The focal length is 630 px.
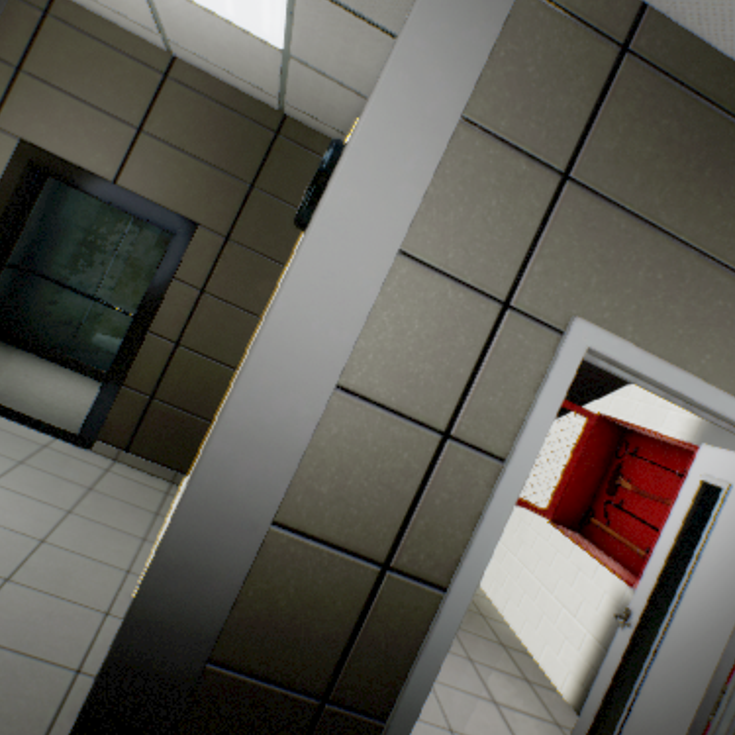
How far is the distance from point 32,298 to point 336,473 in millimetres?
6753

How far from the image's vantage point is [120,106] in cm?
511

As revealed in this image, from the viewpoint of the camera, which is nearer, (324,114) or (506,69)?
(506,69)

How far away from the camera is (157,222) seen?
17.2 ft

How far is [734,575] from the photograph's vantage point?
113 inches

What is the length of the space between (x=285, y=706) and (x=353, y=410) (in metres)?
1.04

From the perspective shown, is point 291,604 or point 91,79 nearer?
point 291,604

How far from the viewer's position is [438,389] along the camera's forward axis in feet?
7.10

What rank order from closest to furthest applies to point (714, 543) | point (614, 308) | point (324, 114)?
point (614, 308), point (714, 543), point (324, 114)

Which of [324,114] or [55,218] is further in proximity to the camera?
[55,218]

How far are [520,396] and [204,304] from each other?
3.78 metres

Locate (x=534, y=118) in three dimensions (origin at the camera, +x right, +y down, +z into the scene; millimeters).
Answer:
(578, -863, 2114)

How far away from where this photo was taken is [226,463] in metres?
2.05

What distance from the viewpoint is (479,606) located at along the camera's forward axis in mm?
5991

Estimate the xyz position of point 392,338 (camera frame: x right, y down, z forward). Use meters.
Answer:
(0.09, -0.10, 2.12)

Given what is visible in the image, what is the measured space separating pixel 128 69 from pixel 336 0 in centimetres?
273

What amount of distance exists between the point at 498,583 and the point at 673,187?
4976mm

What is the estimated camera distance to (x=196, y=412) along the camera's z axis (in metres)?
5.48

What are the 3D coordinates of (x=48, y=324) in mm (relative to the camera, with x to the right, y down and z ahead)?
(-3812, -533, 7601)

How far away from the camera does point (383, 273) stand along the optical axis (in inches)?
81.1

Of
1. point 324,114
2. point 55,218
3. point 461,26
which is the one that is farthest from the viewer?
point 55,218

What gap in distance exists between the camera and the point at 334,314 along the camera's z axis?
2048mm

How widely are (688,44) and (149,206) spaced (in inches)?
167
